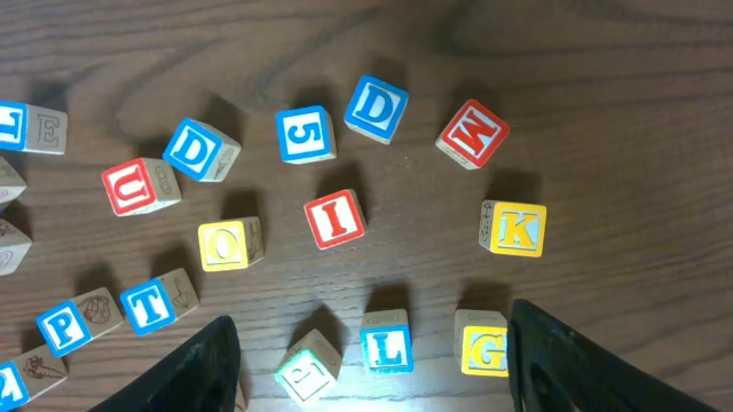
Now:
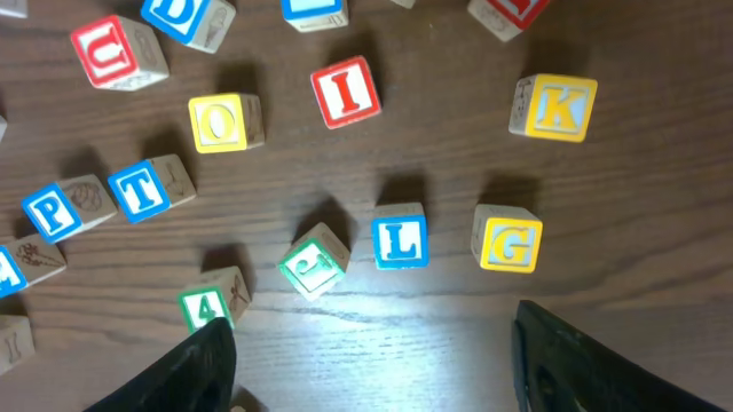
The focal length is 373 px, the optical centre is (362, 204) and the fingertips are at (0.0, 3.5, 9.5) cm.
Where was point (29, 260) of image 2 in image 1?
[33, 373]
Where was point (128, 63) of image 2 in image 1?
[148, 196]
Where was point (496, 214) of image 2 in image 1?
[472, 322]
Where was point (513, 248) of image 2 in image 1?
[490, 354]
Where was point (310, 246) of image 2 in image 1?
[304, 355]
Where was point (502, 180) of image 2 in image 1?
[477, 286]
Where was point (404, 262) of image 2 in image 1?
[391, 368]
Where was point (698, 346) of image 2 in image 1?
out of view
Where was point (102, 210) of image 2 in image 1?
[110, 321]
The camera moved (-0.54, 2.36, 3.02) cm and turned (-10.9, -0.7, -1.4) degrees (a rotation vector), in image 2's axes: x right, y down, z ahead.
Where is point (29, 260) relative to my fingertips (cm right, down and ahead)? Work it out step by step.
In image 1: (33, 373)
Lens distortion: small
Without the rotation = (33, 373) rotated by (10.9, 0.7, 1.4) degrees = (58, 285)
Shift in x = 58 - 29 = 29 px
Pixels from centre = 58 - 362 = -304 px
Depth = (focal length · move right - pixels from centre · move ahead) / shift = (373 · (-0.54) - (-304) · 3.02) / 29 = (-201.42 - (-918.08)) / 29 = 716.66 / 29 = 24.7 cm
Right of the camera ≈ -22.4 cm
Down from the camera ≈ 3.8 cm
Offset = (right, down, depth) - fingertips = (-22.4, 3.8, 24.7) - (0.0, 3.5, 9.5) = (-22.4, 0.3, 15.2) cm
Between the fingers? no
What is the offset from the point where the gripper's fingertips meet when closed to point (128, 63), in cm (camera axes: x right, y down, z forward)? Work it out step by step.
In image 1: (148, 196)
Lens distortion: small
Without the rotation = (148, 196) rotated by (10.9, 0.7, 1.4) degrees = (150, 119)
Shift in y = 119 - 63 = 56 px
Pixels from centre = 119 - 204 = -85 px
Depth = (focal length · move down - pixels from centre · move ahead) / shift = (373 · 2.36 - (-85) · 3.02) / 56 = (880.28 - (-256.7)) / 56 = 1136.98 / 56 = 20.3 cm
Right of the camera ≈ -12.9 cm
Down from the camera ≈ -7.8 cm
Offset = (right, down, depth) - fingertips = (-12.9, -7.8, 20.3) - (0.0, 3.5, 9.5) = (-12.9, -11.3, 10.8) cm
Between the fingers? no
